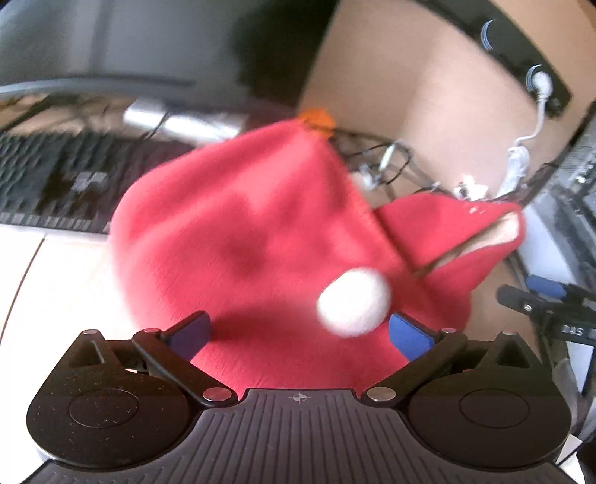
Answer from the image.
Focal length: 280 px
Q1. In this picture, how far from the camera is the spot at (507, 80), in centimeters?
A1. 31.5 cm

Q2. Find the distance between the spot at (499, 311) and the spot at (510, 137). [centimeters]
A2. 34.1 cm

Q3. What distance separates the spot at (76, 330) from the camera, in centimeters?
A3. 15.4 cm

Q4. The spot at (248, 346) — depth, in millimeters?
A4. 127 mm

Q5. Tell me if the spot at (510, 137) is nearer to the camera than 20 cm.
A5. Nope

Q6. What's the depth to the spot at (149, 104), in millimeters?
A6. 304 mm

